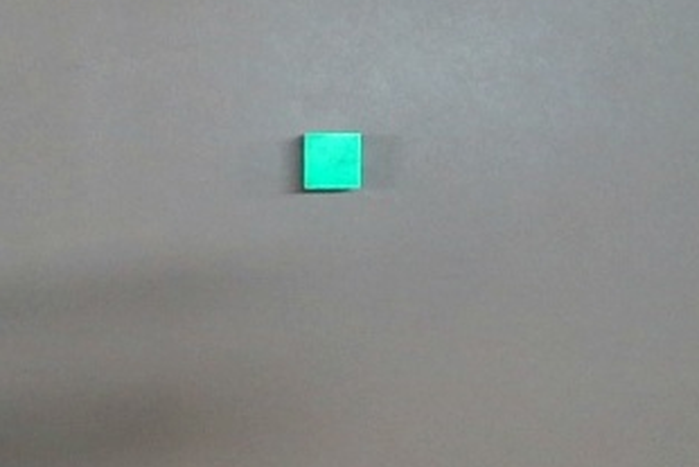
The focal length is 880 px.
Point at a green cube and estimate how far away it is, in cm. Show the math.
Pixel: (330, 165)
Endpoints: (331, 131), (331, 190)
Size in pixels = 190 - 131 = 59 px
Actual size ≈ 3.7 cm
Distance = focal length × actual size / size in pixels = 880 × 3.7 / 59 = 55.2 cm
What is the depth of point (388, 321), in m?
0.59
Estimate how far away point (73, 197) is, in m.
0.58
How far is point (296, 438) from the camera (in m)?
0.61
